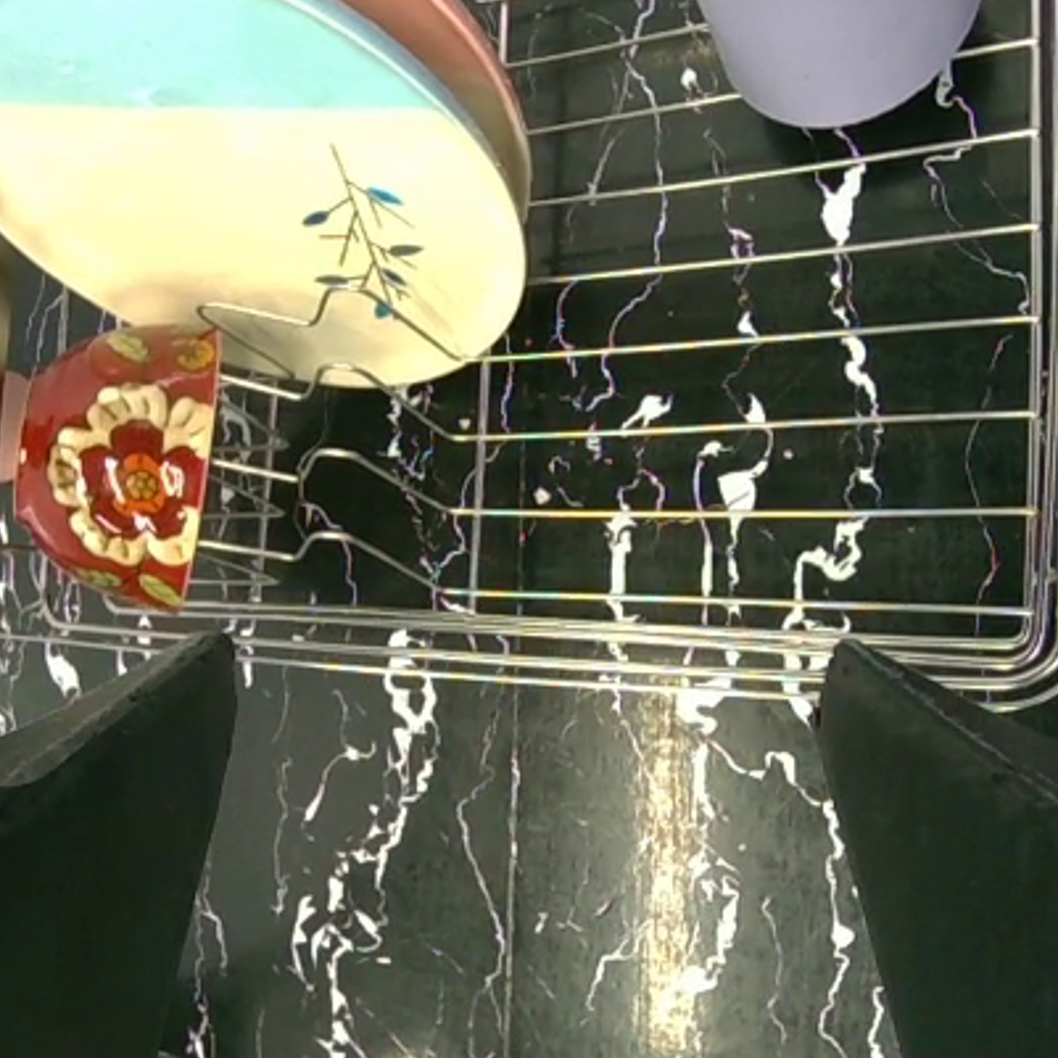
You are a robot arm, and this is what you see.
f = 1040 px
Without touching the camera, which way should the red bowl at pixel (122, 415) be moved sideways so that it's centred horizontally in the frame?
right

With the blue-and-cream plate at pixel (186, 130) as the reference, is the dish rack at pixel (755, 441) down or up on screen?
down

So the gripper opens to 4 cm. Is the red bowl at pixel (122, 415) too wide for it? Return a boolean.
true

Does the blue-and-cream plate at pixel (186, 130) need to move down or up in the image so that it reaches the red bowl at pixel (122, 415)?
down

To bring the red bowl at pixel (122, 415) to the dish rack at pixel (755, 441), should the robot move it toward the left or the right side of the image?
right

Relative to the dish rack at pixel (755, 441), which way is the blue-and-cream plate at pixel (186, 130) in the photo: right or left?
left

